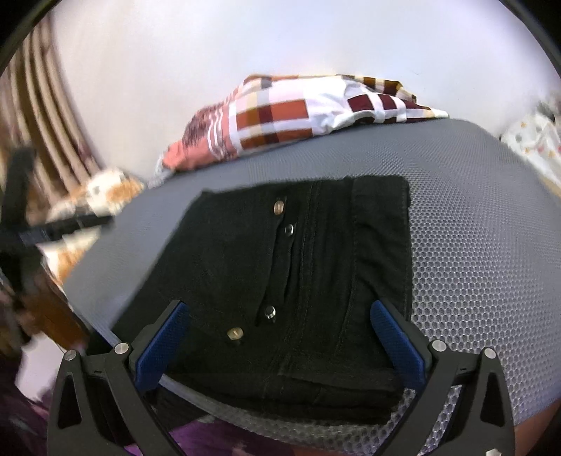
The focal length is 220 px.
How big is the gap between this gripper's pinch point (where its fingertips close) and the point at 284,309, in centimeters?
1.1

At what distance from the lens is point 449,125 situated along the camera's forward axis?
0.333 m

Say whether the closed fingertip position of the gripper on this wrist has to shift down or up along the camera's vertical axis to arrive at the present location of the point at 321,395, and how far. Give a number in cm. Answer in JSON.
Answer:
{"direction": "down", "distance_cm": 3.8}

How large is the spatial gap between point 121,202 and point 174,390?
0.877 meters

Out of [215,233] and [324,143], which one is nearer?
[215,233]

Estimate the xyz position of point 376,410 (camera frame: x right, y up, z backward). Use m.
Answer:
(0.048, -0.085, -0.073)

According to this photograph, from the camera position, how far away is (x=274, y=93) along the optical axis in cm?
43.7

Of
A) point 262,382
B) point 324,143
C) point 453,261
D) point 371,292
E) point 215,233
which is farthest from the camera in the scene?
point 324,143

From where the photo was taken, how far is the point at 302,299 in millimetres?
134

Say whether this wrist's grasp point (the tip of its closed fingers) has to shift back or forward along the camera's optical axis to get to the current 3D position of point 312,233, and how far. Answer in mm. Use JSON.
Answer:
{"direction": "forward", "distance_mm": 22}

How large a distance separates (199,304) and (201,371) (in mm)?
62

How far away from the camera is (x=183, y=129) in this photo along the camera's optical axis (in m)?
0.703

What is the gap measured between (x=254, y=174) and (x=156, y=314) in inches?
12.58

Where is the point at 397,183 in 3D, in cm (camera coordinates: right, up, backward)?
(7.9, 3.7, -12.7)

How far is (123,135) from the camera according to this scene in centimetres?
76.7

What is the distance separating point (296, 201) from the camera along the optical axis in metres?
0.173

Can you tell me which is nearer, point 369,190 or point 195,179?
point 369,190

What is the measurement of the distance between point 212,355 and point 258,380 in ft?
0.123

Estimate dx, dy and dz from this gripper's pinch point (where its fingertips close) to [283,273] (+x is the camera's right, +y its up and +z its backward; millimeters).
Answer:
(2, 12, -20)

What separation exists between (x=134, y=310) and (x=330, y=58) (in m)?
0.704

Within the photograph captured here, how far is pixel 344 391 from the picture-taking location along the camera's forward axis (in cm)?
7.8

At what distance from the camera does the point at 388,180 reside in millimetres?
131

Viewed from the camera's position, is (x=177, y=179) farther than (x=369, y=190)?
Yes

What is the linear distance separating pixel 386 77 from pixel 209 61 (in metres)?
0.553

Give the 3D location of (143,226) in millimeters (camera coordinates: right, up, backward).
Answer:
(-321, 27, -436)

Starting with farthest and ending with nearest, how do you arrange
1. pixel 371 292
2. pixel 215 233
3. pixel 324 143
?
pixel 324 143 → pixel 215 233 → pixel 371 292

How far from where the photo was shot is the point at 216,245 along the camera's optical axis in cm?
20.0
